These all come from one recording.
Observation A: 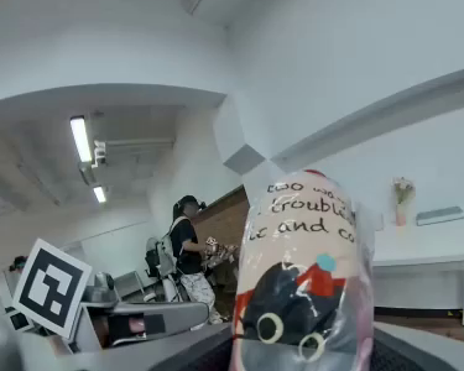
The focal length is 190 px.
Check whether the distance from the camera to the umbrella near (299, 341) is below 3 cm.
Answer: No
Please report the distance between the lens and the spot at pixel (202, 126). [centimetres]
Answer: Around 268 cm
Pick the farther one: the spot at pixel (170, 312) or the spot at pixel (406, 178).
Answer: The spot at pixel (406, 178)
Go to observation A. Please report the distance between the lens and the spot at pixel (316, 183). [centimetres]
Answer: Around 10 cm
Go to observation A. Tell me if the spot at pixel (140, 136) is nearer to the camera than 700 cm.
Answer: Yes
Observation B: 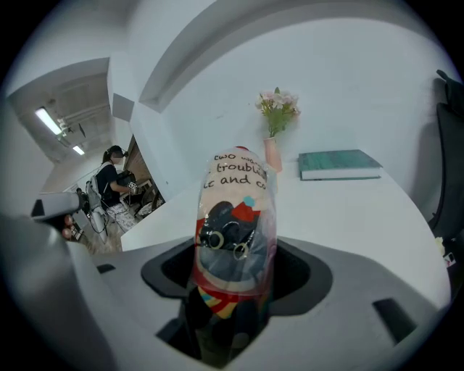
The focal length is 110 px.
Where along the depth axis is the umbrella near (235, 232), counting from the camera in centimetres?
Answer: Around 7 cm
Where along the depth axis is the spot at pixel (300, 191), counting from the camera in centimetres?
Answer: Around 26 cm
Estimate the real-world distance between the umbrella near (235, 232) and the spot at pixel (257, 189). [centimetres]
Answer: Around 4 cm
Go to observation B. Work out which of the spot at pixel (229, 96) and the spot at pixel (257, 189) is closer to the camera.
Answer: The spot at pixel (257, 189)
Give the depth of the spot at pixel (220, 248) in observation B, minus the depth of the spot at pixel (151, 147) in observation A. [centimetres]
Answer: -383 cm
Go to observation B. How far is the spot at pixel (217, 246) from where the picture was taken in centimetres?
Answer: Around 7 cm
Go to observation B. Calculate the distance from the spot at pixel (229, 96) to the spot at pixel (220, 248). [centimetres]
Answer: Around 59 cm
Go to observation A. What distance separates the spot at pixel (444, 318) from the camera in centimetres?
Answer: Around 46 cm
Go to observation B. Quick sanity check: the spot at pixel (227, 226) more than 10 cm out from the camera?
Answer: No
